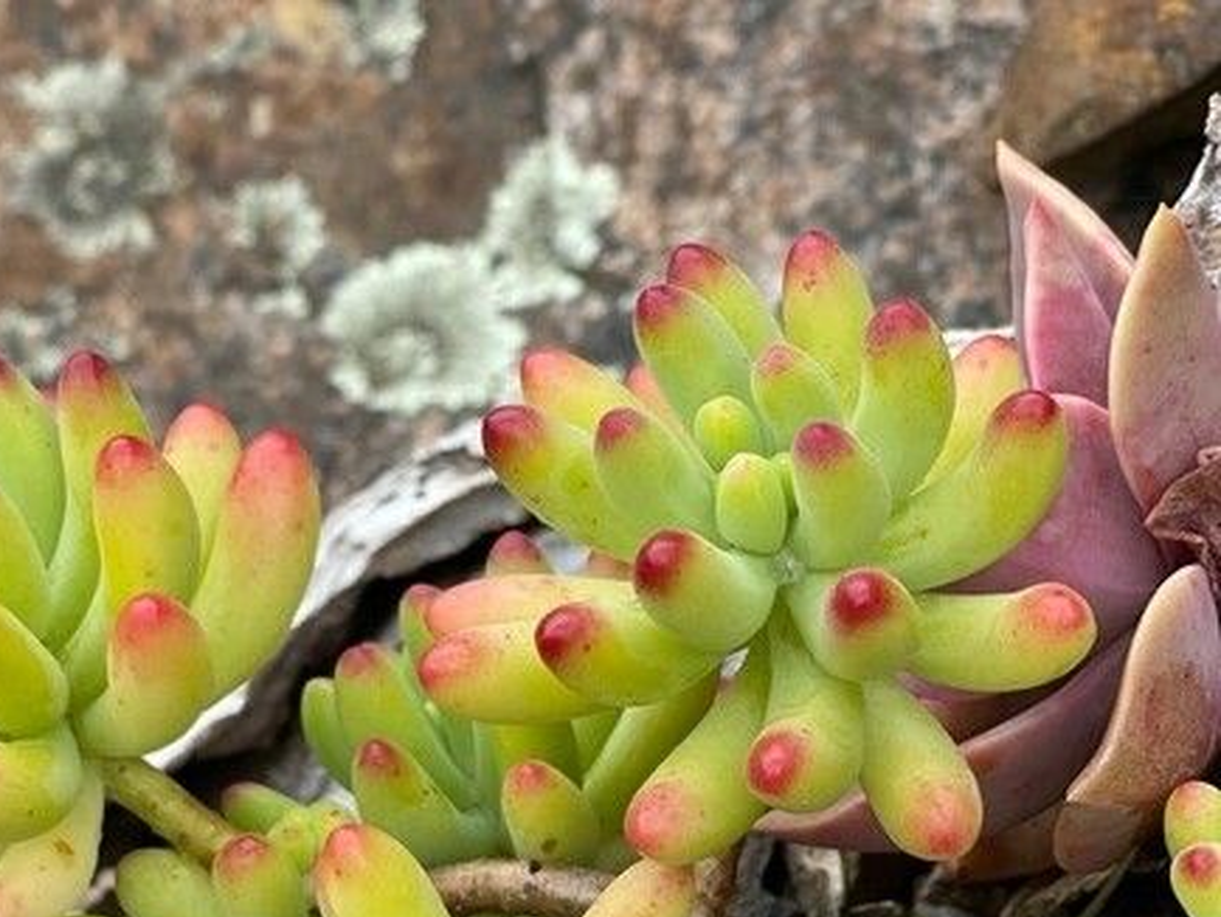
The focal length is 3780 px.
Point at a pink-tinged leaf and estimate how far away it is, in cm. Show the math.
Pixel: (997, 760)
Opposite edges: (777, 836), (1112, 701)
Span in the image = √((1112 - 777)² + (836 - 701)²) = 361 px
True span ≈ 3.2 cm
Depth = focal length · true span / span in the image = 3780 · 3.2 / 361 = 33.5 cm
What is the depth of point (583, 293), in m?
0.524
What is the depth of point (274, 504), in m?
0.336
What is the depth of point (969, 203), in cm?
50.2
